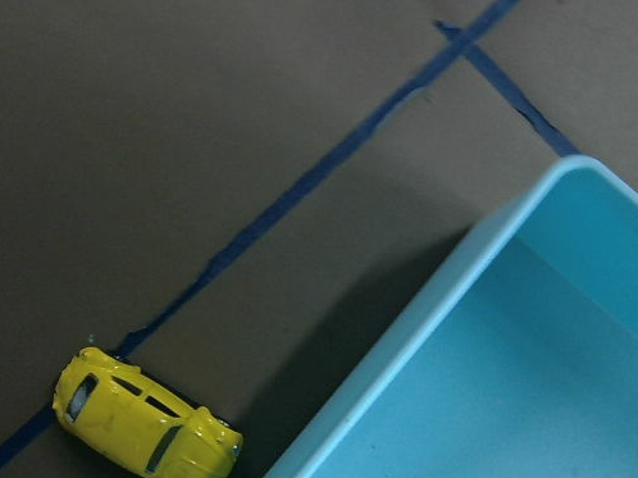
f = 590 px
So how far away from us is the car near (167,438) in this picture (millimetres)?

312 mm

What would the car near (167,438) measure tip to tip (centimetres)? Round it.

11 cm

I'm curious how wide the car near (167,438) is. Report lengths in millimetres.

45 mm

